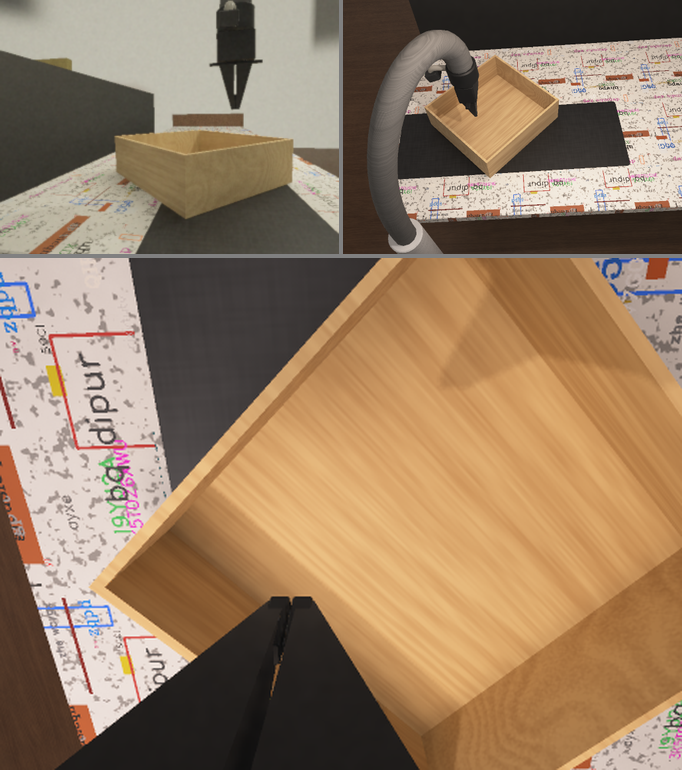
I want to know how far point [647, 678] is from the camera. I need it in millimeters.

257 mm

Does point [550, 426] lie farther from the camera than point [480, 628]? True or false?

False

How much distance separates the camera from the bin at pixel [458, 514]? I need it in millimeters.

295 mm

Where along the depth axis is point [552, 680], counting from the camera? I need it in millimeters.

305 mm

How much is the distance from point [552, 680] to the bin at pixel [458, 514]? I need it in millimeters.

145 mm

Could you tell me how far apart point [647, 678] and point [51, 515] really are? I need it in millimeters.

420 mm

